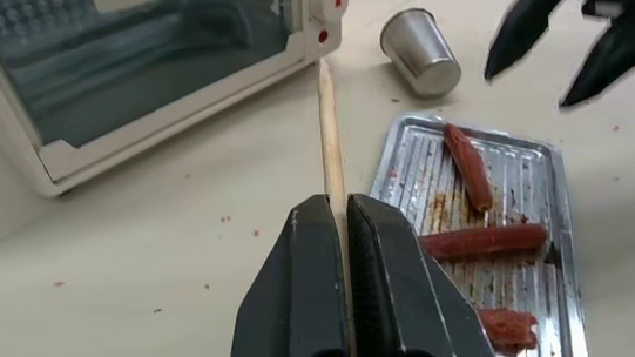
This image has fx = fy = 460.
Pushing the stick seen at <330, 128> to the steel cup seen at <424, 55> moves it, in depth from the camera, farther
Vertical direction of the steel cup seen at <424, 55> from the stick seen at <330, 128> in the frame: up
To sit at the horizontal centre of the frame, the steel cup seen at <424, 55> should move left.
